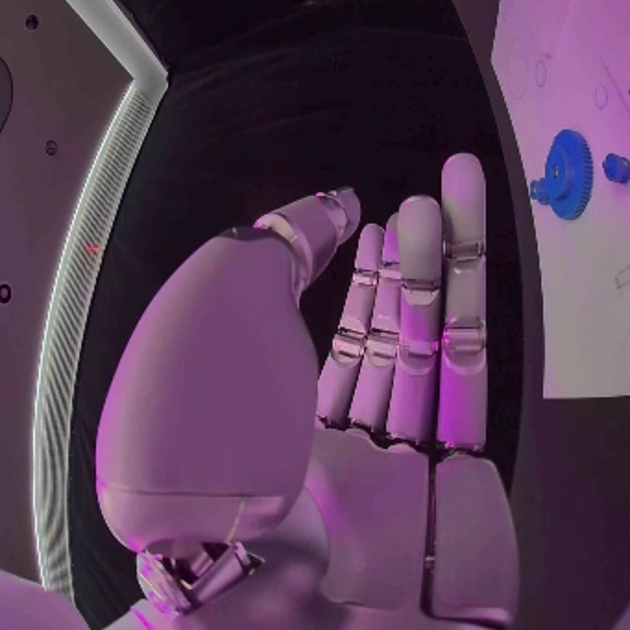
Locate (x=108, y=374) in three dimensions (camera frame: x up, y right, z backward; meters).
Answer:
(-0.268, -1.030, -0.990)

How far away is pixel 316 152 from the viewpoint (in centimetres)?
74.8

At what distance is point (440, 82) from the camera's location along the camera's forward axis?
0.643 meters

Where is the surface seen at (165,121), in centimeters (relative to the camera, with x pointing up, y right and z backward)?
(89.3, -86.7, -111.1)

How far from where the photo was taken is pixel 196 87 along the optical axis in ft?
3.457

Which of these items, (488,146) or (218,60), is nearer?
(488,146)

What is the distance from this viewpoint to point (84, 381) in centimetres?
108.8

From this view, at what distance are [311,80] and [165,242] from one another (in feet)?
2.671

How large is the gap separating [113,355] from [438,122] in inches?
61.47

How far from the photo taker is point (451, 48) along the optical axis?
0.640m

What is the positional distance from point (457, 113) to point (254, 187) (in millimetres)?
713

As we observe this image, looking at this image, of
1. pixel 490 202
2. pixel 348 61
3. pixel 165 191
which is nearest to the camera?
pixel 490 202

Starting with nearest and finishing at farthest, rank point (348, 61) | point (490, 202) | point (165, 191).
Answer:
point (490, 202), point (348, 61), point (165, 191)

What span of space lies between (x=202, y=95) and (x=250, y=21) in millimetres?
432

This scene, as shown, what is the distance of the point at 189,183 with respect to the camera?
3.066 feet

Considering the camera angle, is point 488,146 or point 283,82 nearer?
point 488,146

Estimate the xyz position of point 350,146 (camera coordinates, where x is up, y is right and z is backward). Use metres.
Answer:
(0.421, 0.116, -0.714)

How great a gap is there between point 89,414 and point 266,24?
200.8 centimetres

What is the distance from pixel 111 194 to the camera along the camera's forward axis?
3.718 ft

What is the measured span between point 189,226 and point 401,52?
996mm

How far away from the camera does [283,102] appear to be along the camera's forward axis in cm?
82.5

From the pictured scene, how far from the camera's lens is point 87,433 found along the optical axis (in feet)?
3.387

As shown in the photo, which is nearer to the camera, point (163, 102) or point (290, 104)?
point (290, 104)
